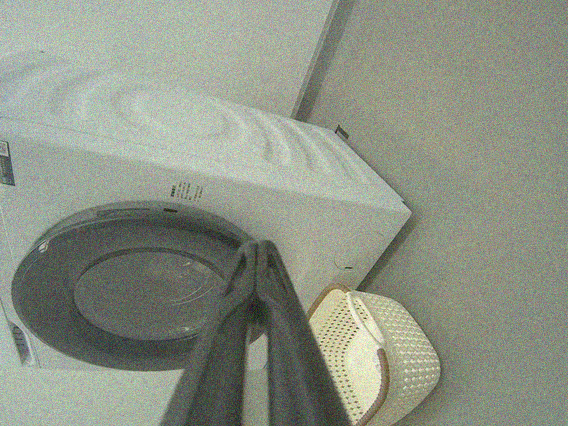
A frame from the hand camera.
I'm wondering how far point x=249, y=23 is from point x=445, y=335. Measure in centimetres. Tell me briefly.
They're about 88.3 centimeters apart.
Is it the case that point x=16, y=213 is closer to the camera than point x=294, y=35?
Yes
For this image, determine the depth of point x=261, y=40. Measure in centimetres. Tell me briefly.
It's about 85.9 centimeters away.
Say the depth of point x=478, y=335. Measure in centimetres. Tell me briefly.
Depth: 45.1 centimeters.
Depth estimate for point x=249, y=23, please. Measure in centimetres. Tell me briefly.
I'd estimate 82.4 centimeters.
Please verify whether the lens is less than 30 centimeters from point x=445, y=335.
No
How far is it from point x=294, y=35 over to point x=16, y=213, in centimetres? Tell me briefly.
About 84.4 centimeters apart.
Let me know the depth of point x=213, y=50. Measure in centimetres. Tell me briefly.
It's 82.9 centimeters away.
